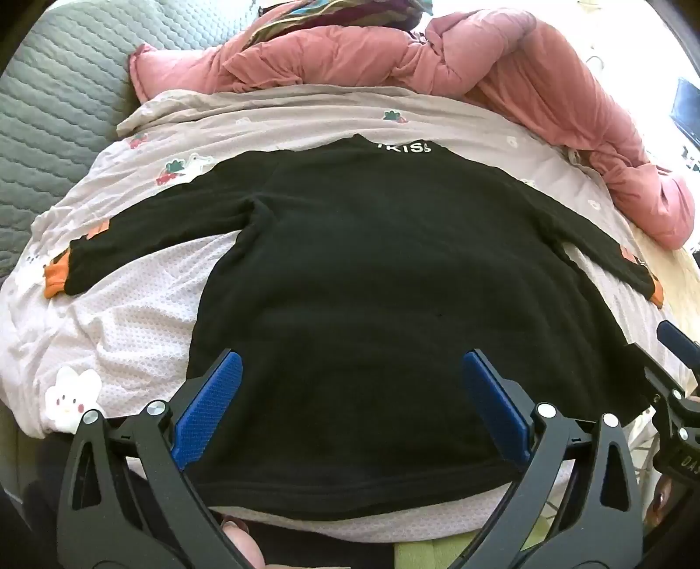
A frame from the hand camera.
Query: Tell me the distance from the viewpoint to the surface at (x=451, y=113). [cm]
Result: Approximately 51.9 cm.
Query: How far is the pale printed sheet at (x=131, y=306) to the surface at (x=272, y=299) (cm)?
Result: Approximately 13.1 cm.
Query: Estimate the camera's range to the surface at (x=225, y=258). [cm]
Result: Approximately 20.7 cm.
Query: I'd like to know the distance between the surface at (x=455, y=254) and the surface at (x=384, y=496). [cm]
Result: Approximately 21.5 cm.
Query: How much further from the lens than the surface at (x=390, y=342) is the surface at (x=455, y=254) (cm)?
Result: Approximately 6.3 cm.
Query: Checking: how far is the surface at (x=390, y=342) from the surface at (x=155, y=254) (cm)?
Result: Approximately 23.6 cm.
Query: Depth of the pale printed sheet at (x=131, y=306) from the viewer (cm)?
Result: Approximately 17.3 cm.
Query: Compute the depth of the surface at (x=272, y=299) in camera coordinates. [cm]
Result: Approximately 19.1 cm.
